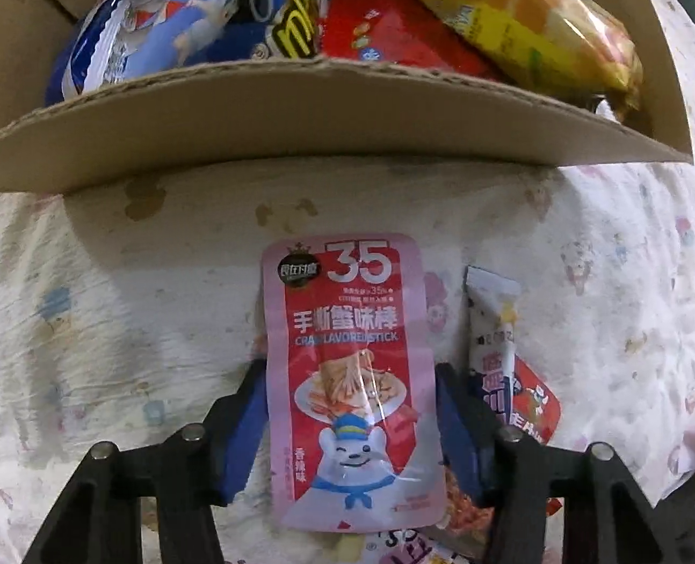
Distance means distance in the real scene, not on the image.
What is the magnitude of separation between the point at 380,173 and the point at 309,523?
0.449ft

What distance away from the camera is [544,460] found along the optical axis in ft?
0.20

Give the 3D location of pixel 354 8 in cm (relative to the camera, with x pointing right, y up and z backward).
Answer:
(0.3, 11.1, -10.0)

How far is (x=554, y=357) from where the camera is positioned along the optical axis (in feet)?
0.46

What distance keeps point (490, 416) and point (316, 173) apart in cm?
10.6

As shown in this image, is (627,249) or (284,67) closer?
(284,67)

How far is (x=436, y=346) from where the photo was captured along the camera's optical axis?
0.428ft

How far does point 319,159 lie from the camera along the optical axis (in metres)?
0.13

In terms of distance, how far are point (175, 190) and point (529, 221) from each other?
0.16m

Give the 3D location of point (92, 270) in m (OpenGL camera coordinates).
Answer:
(-0.103, 0.005, -0.104)

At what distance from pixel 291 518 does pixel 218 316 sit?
0.08 m

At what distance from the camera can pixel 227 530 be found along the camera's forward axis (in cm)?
10.3

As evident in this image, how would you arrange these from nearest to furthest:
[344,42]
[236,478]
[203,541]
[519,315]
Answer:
1. [203,541]
2. [236,478]
3. [344,42]
4. [519,315]

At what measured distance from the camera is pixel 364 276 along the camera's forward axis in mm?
120

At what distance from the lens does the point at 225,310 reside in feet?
0.38

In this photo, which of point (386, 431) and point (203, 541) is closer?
point (203, 541)

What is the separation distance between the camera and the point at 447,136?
95mm

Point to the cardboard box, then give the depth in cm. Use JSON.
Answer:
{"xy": [295, 118], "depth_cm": 7.1}
